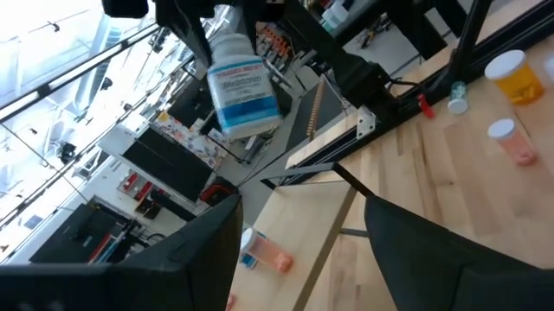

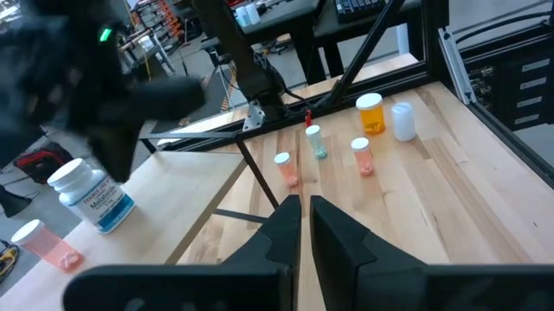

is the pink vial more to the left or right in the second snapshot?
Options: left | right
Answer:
left
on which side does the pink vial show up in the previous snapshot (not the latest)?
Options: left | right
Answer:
right
